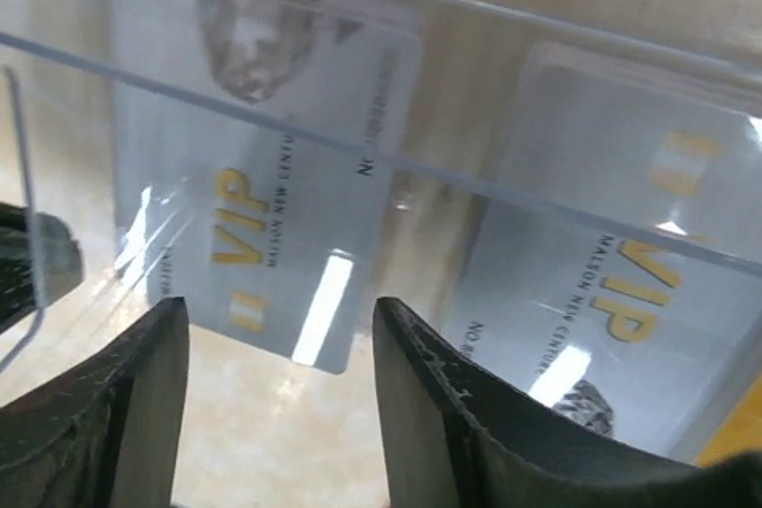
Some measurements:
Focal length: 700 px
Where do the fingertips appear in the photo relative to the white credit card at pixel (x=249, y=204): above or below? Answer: below
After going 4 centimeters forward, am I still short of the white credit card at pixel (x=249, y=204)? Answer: no
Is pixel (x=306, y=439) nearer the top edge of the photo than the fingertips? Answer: no
